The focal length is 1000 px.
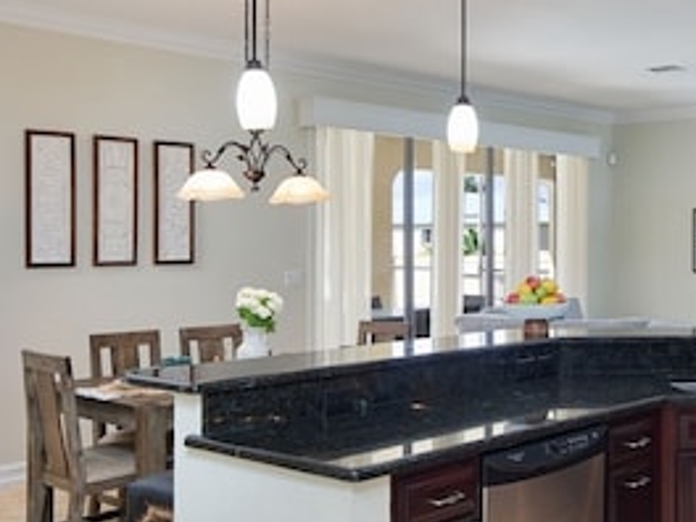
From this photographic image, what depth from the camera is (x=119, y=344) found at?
5372 millimetres

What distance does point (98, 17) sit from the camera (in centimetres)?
615

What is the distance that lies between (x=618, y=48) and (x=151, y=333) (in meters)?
3.70

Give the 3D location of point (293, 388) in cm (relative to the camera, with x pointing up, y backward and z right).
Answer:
(-37, -298, -15)

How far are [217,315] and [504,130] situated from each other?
3248 mm

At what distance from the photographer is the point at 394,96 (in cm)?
793

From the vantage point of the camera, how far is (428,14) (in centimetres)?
589

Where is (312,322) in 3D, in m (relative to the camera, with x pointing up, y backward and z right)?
(-0.45, -7.34, -0.24)

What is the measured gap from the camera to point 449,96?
27.4 feet

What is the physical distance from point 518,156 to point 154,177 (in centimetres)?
389

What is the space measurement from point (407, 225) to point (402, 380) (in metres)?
4.96

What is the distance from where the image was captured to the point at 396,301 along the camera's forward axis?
8.11 meters

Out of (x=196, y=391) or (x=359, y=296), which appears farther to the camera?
(x=359, y=296)

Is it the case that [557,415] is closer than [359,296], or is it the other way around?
[557,415]

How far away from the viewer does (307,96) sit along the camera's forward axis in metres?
7.29

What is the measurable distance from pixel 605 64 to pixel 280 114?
8.08 ft

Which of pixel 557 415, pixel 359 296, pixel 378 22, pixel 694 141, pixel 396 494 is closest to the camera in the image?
pixel 396 494

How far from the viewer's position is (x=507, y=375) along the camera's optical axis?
376 centimetres

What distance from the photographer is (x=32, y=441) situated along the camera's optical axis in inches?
185

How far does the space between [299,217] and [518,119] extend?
9.17ft

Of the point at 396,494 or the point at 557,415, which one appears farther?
the point at 557,415

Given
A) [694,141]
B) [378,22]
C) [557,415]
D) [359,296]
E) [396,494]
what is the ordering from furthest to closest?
[694,141]
[359,296]
[378,22]
[557,415]
[396,494]

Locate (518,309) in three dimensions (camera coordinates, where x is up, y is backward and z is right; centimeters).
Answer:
(-24, -484, 84)
